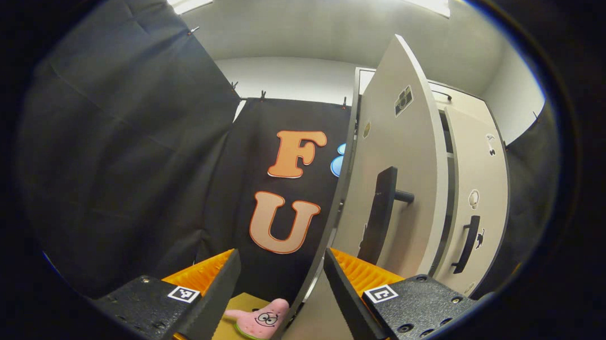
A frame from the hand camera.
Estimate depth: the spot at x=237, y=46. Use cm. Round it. 139 centimeters.
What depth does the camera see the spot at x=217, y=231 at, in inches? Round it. 31 inches.
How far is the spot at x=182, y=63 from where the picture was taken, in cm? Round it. 50 centimeters.
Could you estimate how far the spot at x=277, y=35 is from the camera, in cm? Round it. 124 centimeters.
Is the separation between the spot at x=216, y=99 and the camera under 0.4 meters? No.
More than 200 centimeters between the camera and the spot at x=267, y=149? No.
